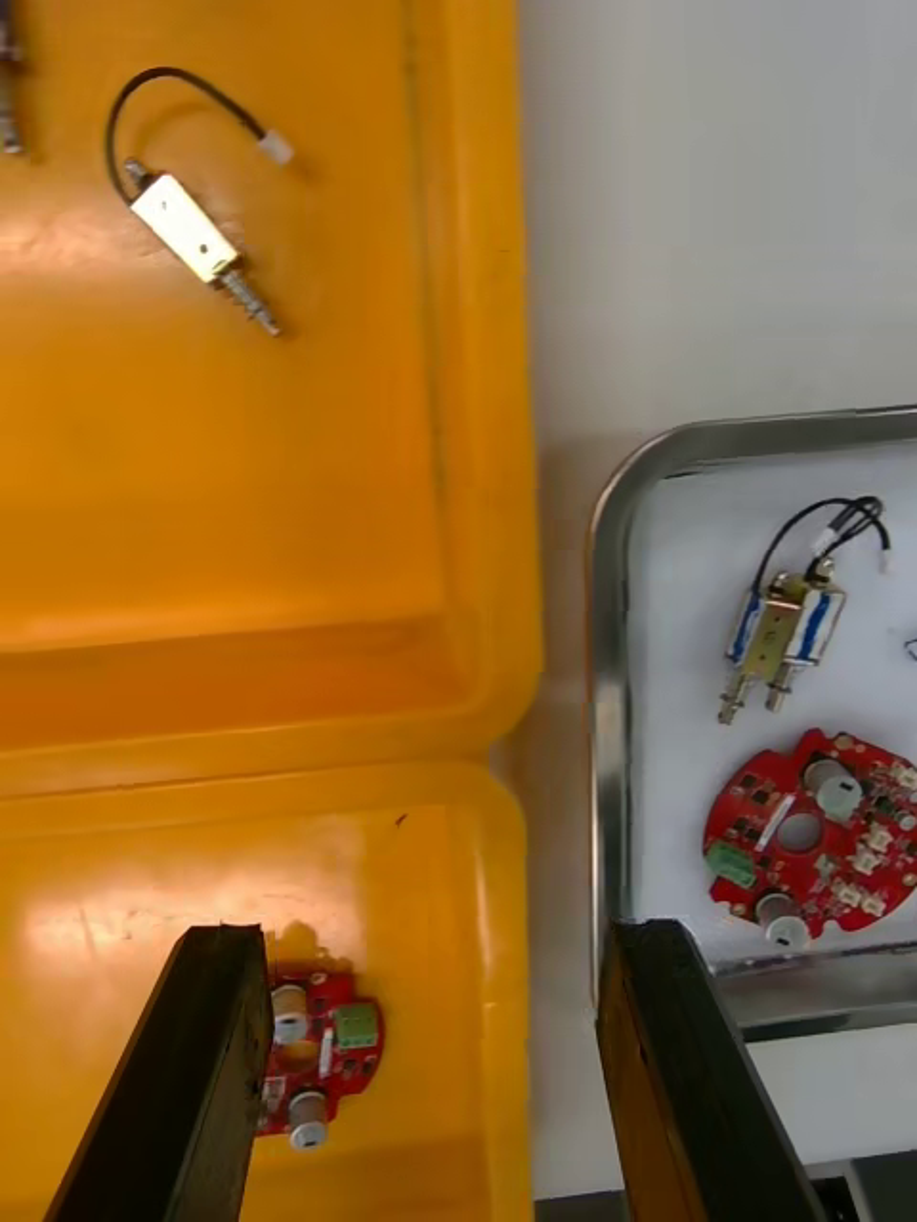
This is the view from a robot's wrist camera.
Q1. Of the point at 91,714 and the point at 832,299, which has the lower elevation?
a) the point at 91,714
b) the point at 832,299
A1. b) the point at 832,299

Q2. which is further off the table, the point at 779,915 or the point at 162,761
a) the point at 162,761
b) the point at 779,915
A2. a) the point at 162,761

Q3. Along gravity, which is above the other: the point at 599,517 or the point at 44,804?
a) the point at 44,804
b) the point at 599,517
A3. a) the point at 44,804

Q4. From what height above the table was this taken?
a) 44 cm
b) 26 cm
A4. b) 26 cm

